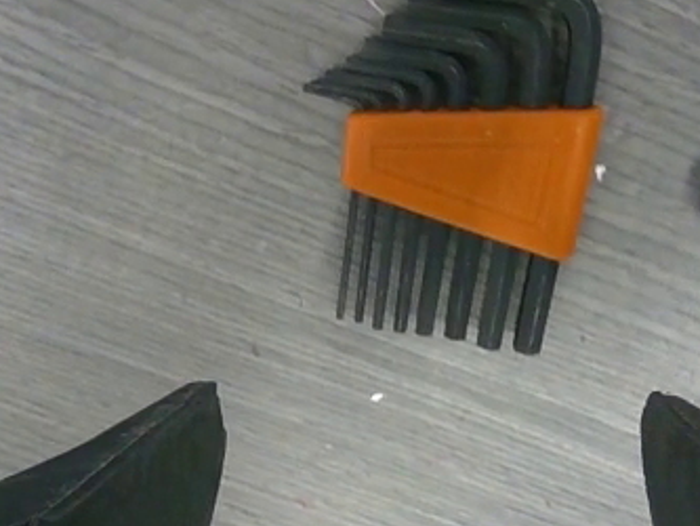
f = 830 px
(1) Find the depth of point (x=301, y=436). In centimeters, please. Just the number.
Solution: 20.2
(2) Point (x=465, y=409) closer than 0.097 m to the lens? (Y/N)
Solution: N.
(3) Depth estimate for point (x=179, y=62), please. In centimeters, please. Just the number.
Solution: 17.2
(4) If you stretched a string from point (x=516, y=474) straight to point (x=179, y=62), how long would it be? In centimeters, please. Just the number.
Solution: 12.2
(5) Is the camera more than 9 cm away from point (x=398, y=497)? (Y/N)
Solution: Y.
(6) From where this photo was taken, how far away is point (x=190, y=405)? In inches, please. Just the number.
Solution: 5.2
